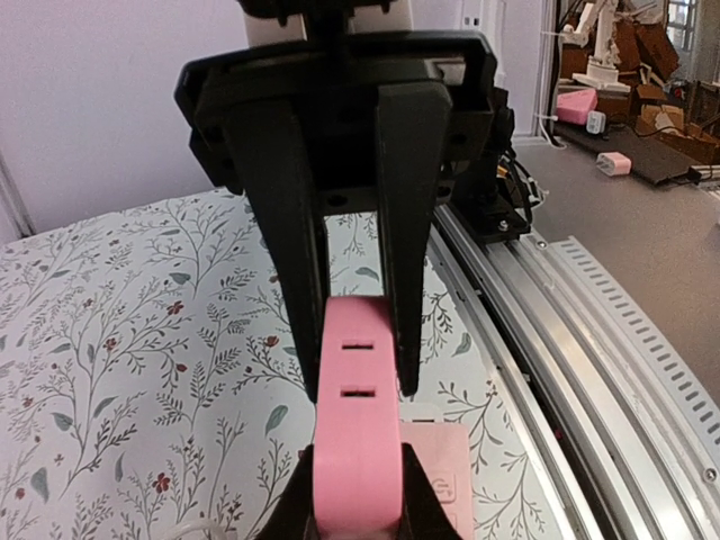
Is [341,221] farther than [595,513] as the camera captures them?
Yes

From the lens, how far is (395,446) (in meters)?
0.066

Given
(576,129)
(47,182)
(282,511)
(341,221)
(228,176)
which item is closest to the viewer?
(282,511)

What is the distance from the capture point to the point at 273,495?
0.663 ft

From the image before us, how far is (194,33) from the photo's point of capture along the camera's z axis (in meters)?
0.468

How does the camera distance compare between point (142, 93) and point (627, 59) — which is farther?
point (627, 59)

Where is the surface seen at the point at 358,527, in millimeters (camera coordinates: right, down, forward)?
(0, 50, 61)

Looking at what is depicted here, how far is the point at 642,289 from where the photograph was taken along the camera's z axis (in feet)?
1.012

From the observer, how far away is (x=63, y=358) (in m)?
0.296

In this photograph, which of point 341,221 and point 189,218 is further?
point 189,218

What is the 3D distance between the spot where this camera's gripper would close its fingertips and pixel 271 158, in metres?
0.082

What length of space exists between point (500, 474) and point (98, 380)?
32.5 centimetres

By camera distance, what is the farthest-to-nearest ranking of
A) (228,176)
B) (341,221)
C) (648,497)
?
(341,221) > (648,497) > (228,176)

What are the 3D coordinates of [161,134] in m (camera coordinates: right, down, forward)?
(-0.319, -0.212, 0.549)

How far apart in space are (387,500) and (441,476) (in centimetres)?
7.5

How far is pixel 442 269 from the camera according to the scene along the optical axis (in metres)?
0.373

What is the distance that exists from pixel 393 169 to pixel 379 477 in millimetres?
69

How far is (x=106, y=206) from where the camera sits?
59.8cm

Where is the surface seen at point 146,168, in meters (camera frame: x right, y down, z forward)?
(-0.358, -0.164, 0.577)

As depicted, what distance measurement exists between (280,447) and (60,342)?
0.898 ft

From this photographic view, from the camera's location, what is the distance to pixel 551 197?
0.460 meters

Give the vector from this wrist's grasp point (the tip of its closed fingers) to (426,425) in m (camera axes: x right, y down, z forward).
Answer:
(0.027, 0.011, 0.048)

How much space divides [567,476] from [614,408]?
6.6cm

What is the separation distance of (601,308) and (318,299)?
12.12 inches

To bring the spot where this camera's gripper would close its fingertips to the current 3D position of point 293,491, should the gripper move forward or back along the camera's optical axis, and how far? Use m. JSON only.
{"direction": "back", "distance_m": 0.023}

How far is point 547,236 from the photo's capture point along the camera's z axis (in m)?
0.391

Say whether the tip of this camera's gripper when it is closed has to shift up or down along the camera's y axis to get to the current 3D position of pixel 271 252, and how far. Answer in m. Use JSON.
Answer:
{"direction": "up", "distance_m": 0.056}
